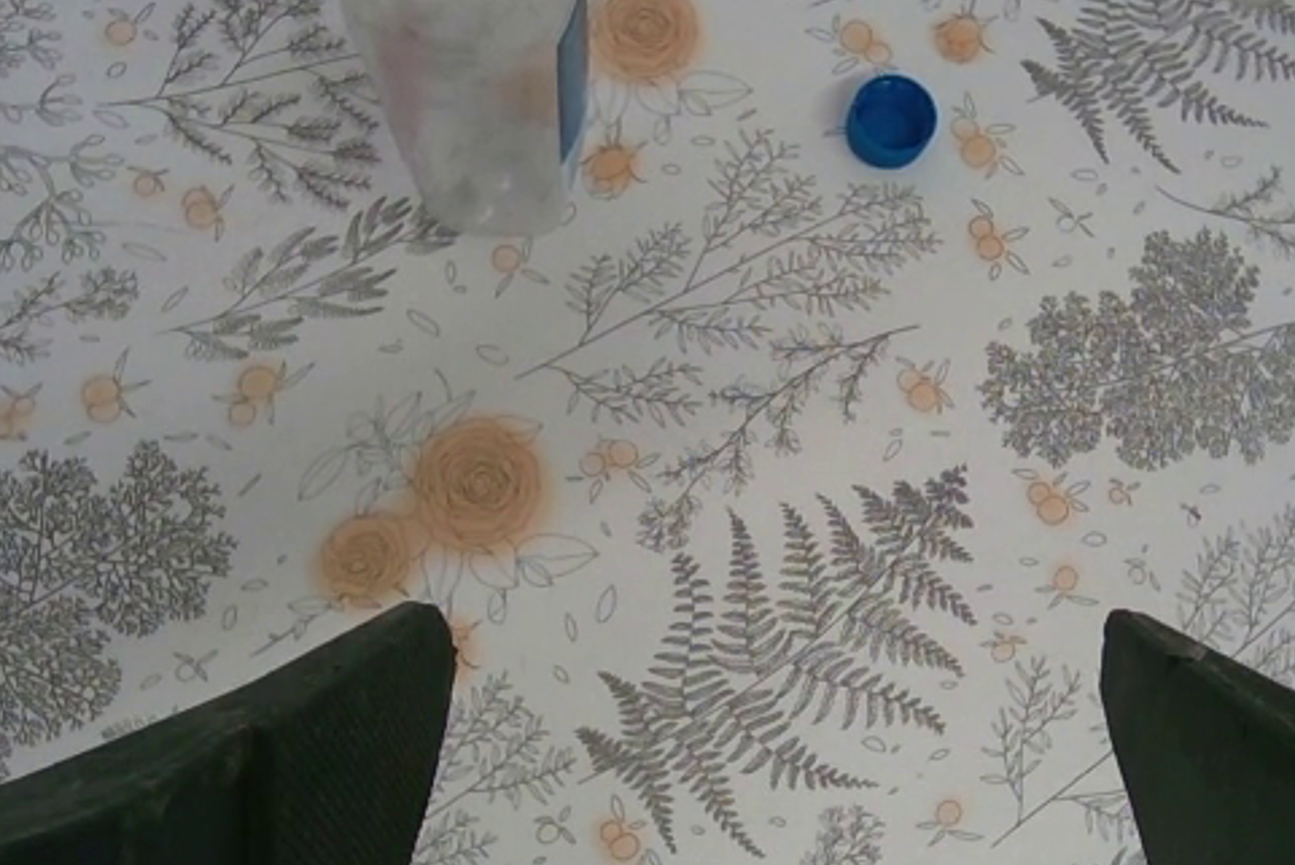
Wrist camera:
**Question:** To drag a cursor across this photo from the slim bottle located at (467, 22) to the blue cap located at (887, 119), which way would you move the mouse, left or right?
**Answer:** right

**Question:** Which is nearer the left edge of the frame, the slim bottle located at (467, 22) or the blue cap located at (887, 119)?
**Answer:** the slim bottle

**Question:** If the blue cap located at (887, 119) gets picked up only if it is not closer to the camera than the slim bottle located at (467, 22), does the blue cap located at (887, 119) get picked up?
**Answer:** yes

